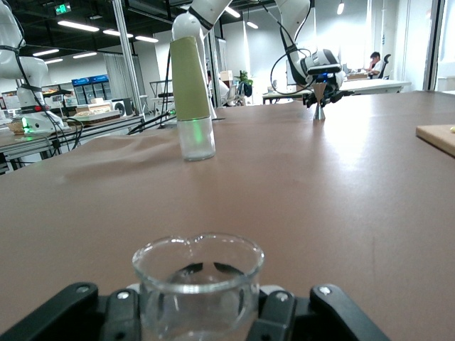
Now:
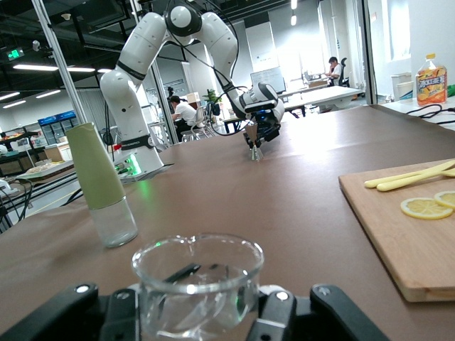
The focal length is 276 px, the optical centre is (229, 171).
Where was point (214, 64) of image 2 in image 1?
[282, 21]
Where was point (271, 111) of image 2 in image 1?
[333, 75]
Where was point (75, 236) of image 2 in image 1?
[148, 154]
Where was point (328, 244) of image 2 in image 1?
[423, 165]
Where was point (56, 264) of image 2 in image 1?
[141, 167]
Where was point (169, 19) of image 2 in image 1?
out of view
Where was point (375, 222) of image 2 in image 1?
out of view
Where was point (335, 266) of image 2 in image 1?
[437, 177]
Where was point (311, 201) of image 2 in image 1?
[389, 142]
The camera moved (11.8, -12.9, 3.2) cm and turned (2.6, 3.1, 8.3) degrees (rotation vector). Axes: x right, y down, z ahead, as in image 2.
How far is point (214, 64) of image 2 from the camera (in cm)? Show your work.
Match in image 1: (282, 21)
Lens distortion: small
With the camera's turn undone = (282, 21) rotated by (-2.6, -3.1, -8.3) degrees = (245, 33)
Shift in x = 245 - 214 = 31 px
Pixels from centre = 245 - 229 = 16 px
Depth = (focal length * move right - pixels from centre * move ahead) / shift = (276 * 11.8 - 16 * 3.2) / 31 = (3256.8 - 51.2) / 31 = 3205.6 / 31 = 103.4 cm
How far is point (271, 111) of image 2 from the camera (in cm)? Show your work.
Match in image 1: (333, 75)
Lens distortion: small
With the camera's turn undone = (333, 75) rotated by (-2.6, -3.1, -8.3) degrees = (301, 78)
Shift in y = 78 - 111 = -33 px
Pixels from centre = 78 - 171 = -93 px
Depth = (focal length * move down - pixels from centre * move ahead) / shift = (276 * (-12.9) - (-93) * 3.2) / (-33) = (-3560.4 - (-297.6)) / (-33) = -3262.8 / (-33) = 98.9 cm
